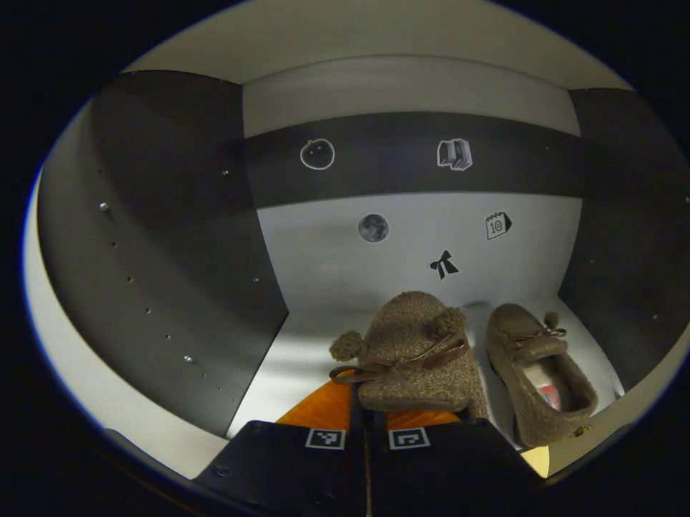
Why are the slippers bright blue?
They aren't blue; they're brown.

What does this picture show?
A wide-angle view from a gripper shows a pair of fuzzy brown slippers with pom-poms and bows inside a compartment with grey and white walls and small black-and-white stickers on the back.

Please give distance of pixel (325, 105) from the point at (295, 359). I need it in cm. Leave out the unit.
37.6

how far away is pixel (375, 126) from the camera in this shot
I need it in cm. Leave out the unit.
23.1

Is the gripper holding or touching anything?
It appears to be gripping or touching the left one of two fuzzy brown slippers.

